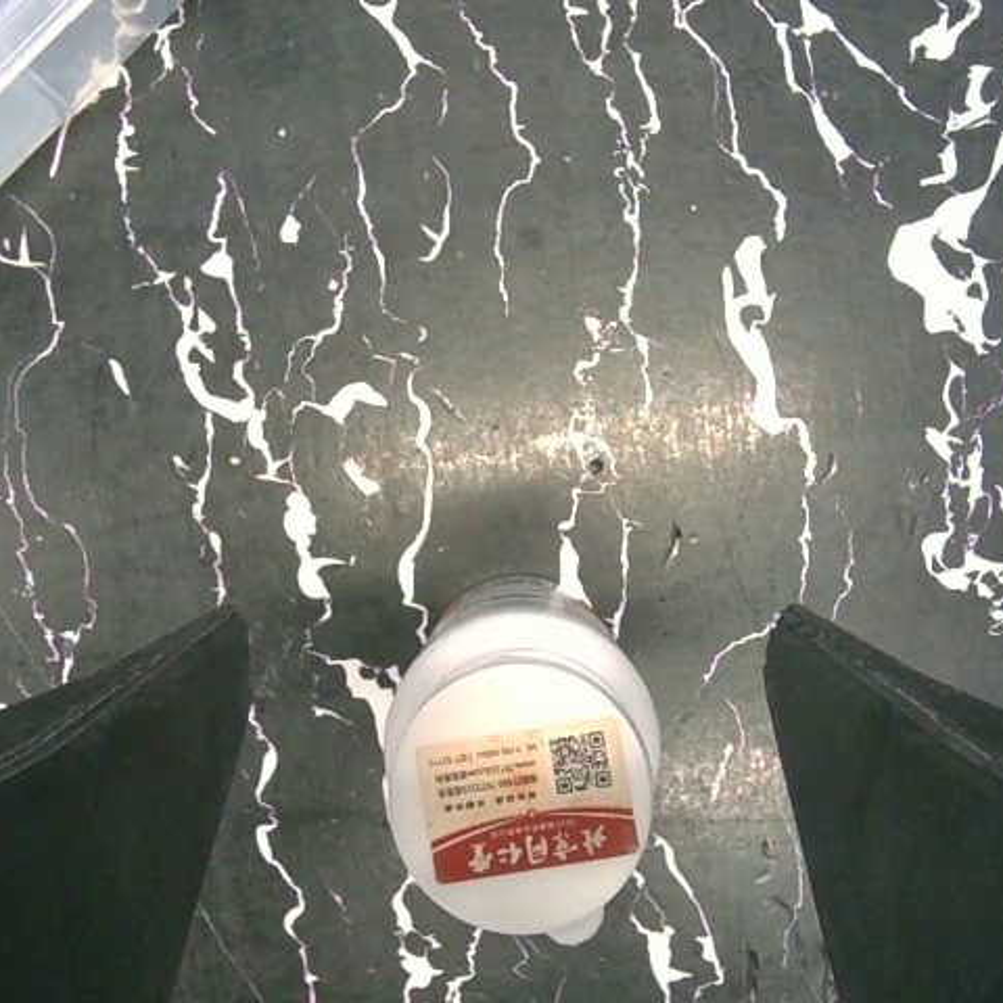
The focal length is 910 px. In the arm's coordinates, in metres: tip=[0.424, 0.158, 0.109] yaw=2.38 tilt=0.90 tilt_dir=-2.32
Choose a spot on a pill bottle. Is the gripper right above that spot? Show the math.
Pill bottle: pixel (521, 763)
Going straight down, the gripper lands at: (506, 626)
Gap right in the image ≈ 0.003 m
Gap up in the image ≈ -0.018 m
Image right, in the arm's axes = (cos(yaw), sin(yaw)) = (cos(2.38), sin(2.38)) = (-0.724, 0.690)
Image up, in the arm's axes = (-sin(yaw), cos(yaw)) = (-0.690, -0.724)
Move = gap right × image right + gap up × image up = 0.003 × (-0.724, 0.690) + (-0.018) × (-0.690, -0.724) = (0.010, 0.015) m
Goal = tip + move = (0.424, 0.158) + (0.010, 0.015) = (0.434, 0.173) m
Length of the move = √(0.010² + 0.015²) = 0.018 m
Lined up (within 0.02 m)? 0.018 < 0.02, so yes
